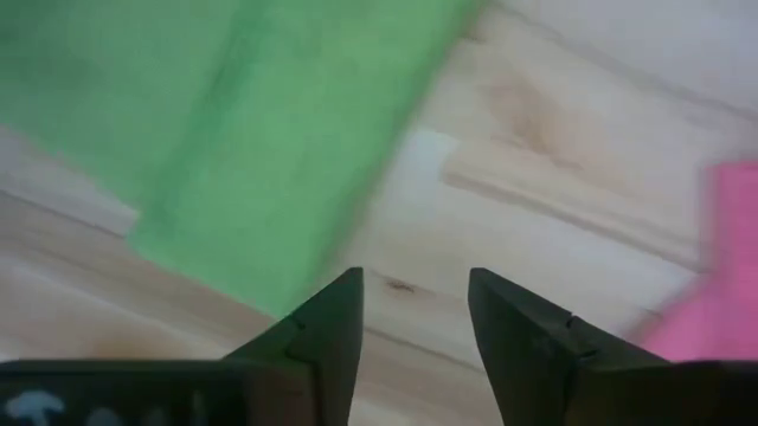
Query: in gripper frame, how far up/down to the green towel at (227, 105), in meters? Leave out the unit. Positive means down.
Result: -0.041
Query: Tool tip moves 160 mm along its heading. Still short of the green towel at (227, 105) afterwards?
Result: No.
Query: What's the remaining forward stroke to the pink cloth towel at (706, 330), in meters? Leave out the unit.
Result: 0.044
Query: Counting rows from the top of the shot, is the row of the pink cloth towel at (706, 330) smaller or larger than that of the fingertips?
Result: Larger.
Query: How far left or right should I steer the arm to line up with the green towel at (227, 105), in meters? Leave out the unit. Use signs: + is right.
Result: -0.082
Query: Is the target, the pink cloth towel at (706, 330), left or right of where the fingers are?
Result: right
